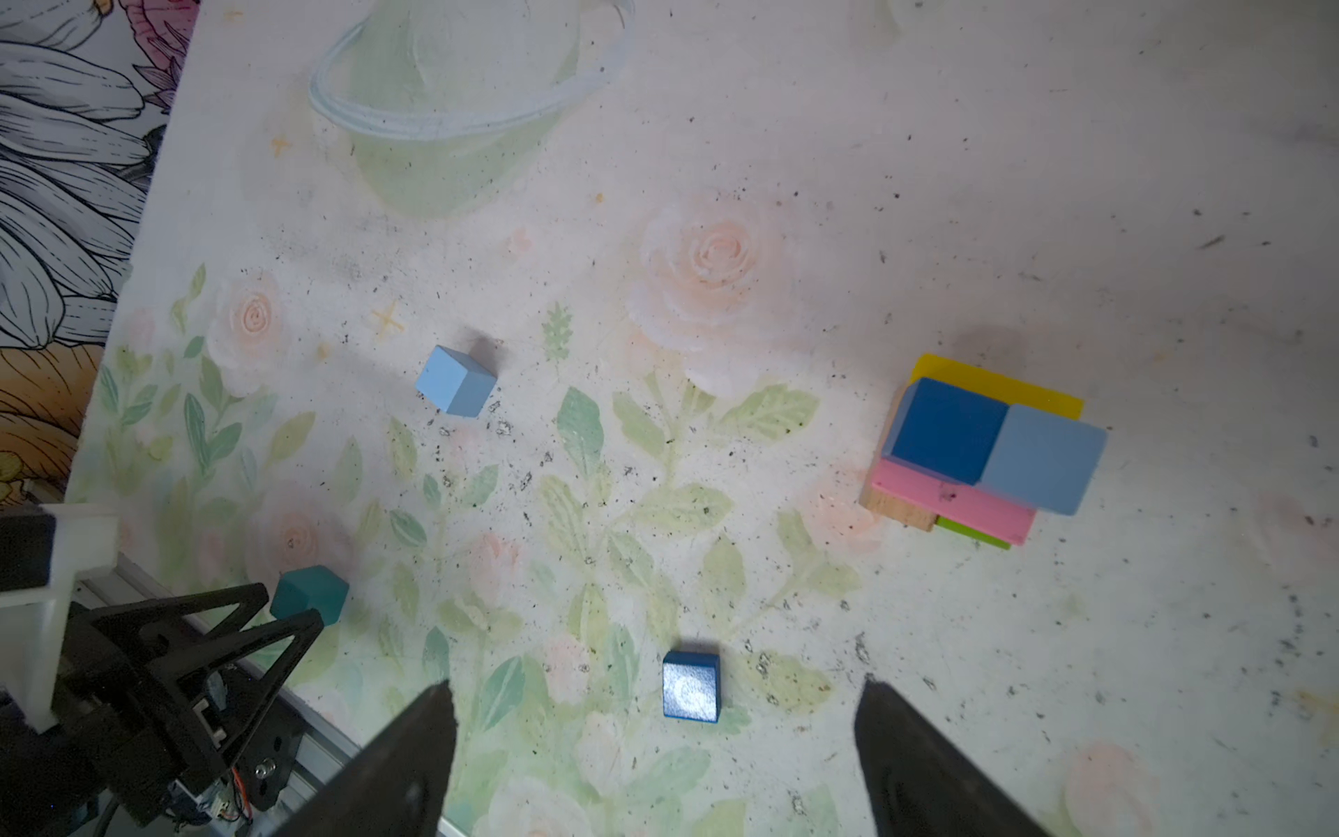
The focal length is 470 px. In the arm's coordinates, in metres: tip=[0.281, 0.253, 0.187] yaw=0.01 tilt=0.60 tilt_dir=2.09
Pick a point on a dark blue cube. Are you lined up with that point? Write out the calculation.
Dark blue cube: at (690, 672)
Going straight down, the gripper lands at: (751, 554)
Gap right in the image ≈ -0.032 m
Gap up in the image ≈ -0.058 m
Image right, in the arm's axes = (cos(yaw), sin(yaw)) = (cos(0.01), sin(0.01)) = (1.000, 0.010)
Image up, in the arm's axes = (-sin(yaw), cos(yaw)) = (-0.010, 1.000)
Move = gap right · image right + gap up · image up = -0.032 · (1.000, 0.010) + (-0.058) · (-0.010, 1.000) = (-0.031, -0.058) m
Goal = tip + move = (0.281, 0.253) + (-0.031, -0.058) = (0.250, 0.195) m
Distance to move = √((-0.031)² + (-0.058)²) = 0.066 m
Lined up (within 0.02 m)? 0.066 ≥ 0.02, so no
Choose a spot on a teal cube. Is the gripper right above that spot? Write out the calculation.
Teal cube: at (309, 588)
Going straight down, the gripper lands at: (751, 554)
Gap right in the image ≈ -0.300 m
Gap up in the image ≈ -0.032 m
Image right, in the arm's axes = (cos(yaw), sin(yaw)) = (cos(0.01), sin(0.01)) = (1.000, 0.010)
Image up, in the arm's axes = (-sin(yaw), cos(yaw)) = (-0.010, 1.000)
Move = gap right · image right + gap up · image up = -0.300 · (1.000, 0.010) + (-0.032) · (-0.010, 1.000) = (-0.300, -0.035) m
Goal = tip + move = (0.281, 0.253) + (-0.300, -0.035) = (-0.019, 0.218) m
Distance to move = √((-0.300)² + (-0.035)²) = 0.302 m
Lined up (within 0.02 m)? 0.302 ≥ 0.02, so no
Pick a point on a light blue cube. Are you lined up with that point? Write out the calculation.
Light blue cube: at (457, 381)
Going straight down, the gripper lands at: (751, 554)
Gap right in the image ≈ -0.173 m
Gap up in the image ≈ 0.094 m
Image right, in the arm's axes = (cos(yaw), sin(yaw)) = (cos(0.01), sin(0.01)) = (1.000, 0.010)
Image up, in the arm's axes = (-sin(yaw), cos(yaw)) = (-0.010, 1.000)
Move = gap right · image right + gap up · image up = -0.173 · (1.000, 0.010) + 0.094 · (-0.010, 1.000) = (-0.174, 0.092) m
Goal = tip + move = (0.281, 0.253) + (-0.174, 0.092) = (0.107, 0.345) m
Distance to move = √((-0.174)² + 0.092²) = 0.197 m
Lined up (within 0.02 m)? 0.197 ≥ 0.02, so no
